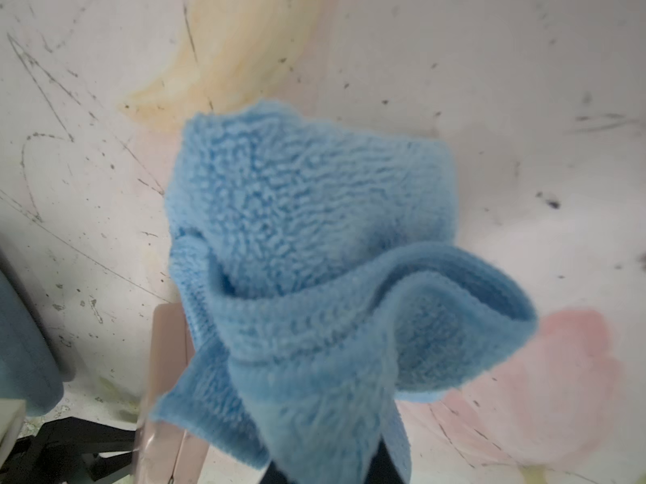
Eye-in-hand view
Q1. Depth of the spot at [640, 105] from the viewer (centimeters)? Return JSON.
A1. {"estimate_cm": 8.5}

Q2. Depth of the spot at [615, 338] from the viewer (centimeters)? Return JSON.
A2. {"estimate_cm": 11.5}

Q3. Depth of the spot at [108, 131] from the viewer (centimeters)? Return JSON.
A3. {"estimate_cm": 14.2}

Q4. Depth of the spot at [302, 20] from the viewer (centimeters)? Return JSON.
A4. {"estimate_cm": 10.0}

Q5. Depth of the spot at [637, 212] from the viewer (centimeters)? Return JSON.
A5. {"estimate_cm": 9.6}

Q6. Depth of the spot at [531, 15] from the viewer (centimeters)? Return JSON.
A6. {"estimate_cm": 8.4}

